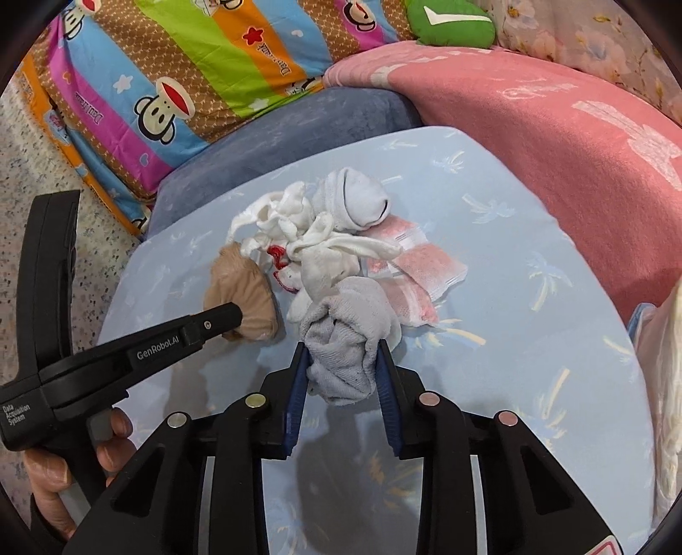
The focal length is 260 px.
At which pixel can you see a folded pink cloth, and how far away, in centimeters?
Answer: (x=417, y=273), 17.4 centimeters
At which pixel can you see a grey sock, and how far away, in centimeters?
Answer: (x=345, y=341), 11.9 centimeters
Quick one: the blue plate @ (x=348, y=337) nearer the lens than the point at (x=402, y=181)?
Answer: Blue plate not found.
